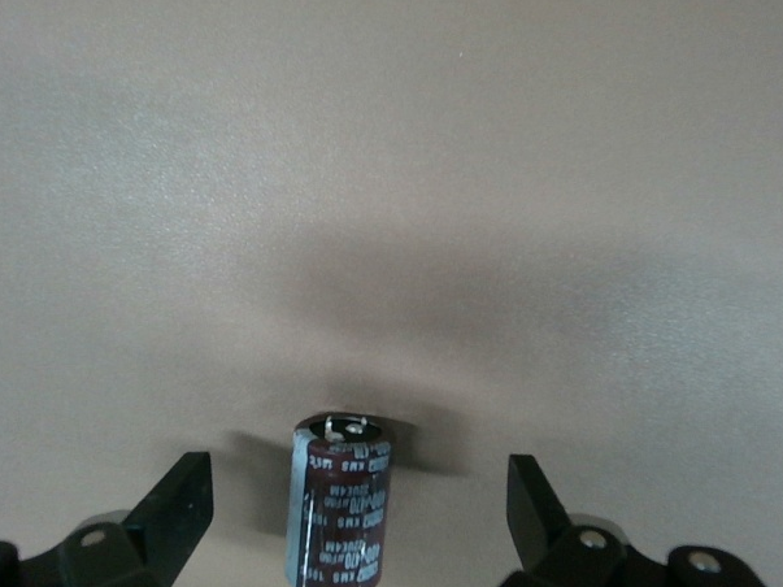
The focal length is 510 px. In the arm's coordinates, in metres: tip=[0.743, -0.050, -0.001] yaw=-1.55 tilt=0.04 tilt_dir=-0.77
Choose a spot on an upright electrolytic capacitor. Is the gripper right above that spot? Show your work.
Upright electrolytic capacitor: at (342, 501)
Where the gripper would land: (359, 481)
Gap right in the picture ≈ -0.004 m
Gap up in the picture ≈ 0.006 m, after correcting for the viewing angle (in raw pixels, the point is below the landing spot)
Picture right, in the arm's axes = (cos(yaw), sin(yaw)) = (cos(-1.55), sin(-1.55)) = (0.021, -1.000)
Picture up, in the arm's axes = (-sin(yaw), cos(yaw)) = (1.000, 0.021)
Move = gap right * picture right + gap up * picture up = -0.004 * (0.021, -1.000) + 0.006 * (1.000, 0.021) = (0.006, 0.004) m
Target = tip + move = (0.743, -0.050) + (0.006, 0.004) = (0.749, -0.046) m
Length of the move = sqrt(0.006^2 + 0.004^2) = 0.007 m
Lined up (within 0.02 m)? 0.007 < 0.02, so yes
